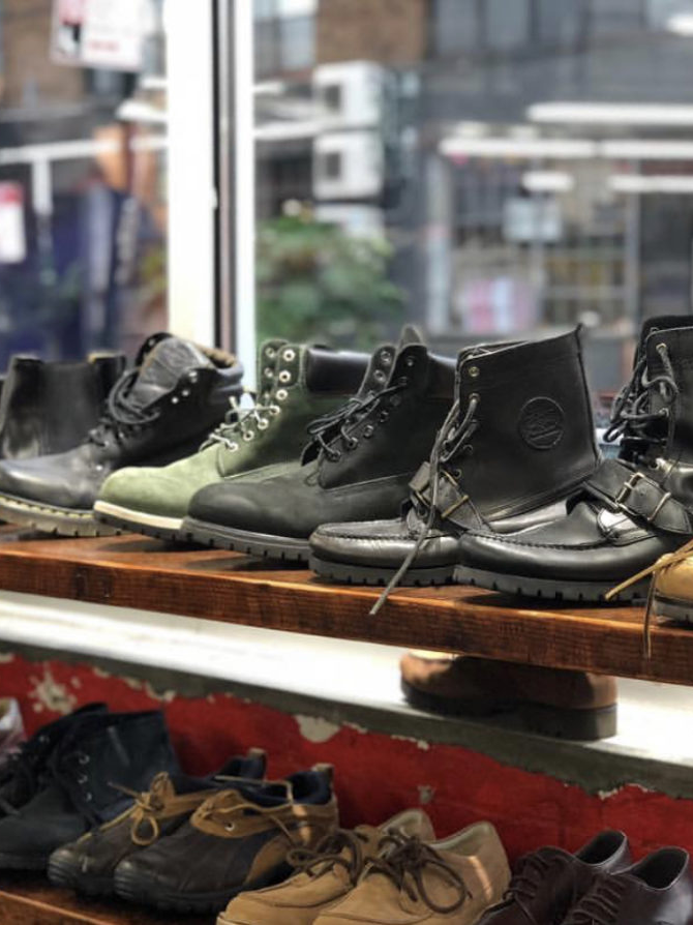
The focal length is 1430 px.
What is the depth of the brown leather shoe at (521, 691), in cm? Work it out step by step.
Edges: (399, 682), (616, 711)
Actual span across the view ≈ 30.3 cm
Apparent span = √((616 - 399)² + (711 - 682)²) = 219 px
Distance from the camera = focal length · actual span / apparent span = 1430 · 30.3 / 219 = 197.8 cm
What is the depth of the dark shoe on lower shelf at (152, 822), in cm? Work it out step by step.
Edges: (65, 889), (254, 749)
Actual span across the view ≈ 30.9 cm
Apparent span = √((254 - 65)² + (889 - 749)²) = 235 px
Distance from the camera = focal length · actual span / apparent span = 1430 · 30.9 / 235 = 188.0 cm
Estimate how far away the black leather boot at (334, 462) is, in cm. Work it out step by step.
Edges: (210, 545), (452, 361)
Actual span across the view ≈ 33.9 cm
Apparent span = √((452 - 210)² + (545 - 361)²) = 304 px
Distance from the camera = focal length · actual span / apparent span = 1430 · 33.9 / 304 = 159.5 cm
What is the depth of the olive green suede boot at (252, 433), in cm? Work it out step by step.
Edges: (128, 530), (341, 350)
Actual span across the view ≈ 34.0 cm
Apparent span = √((341 - 128)² + (530 - 350)²) = 279 px
Distance from the camera = focal length · actual span / apparent span = 1430 · 34.0 / 279 = 174.3 cm
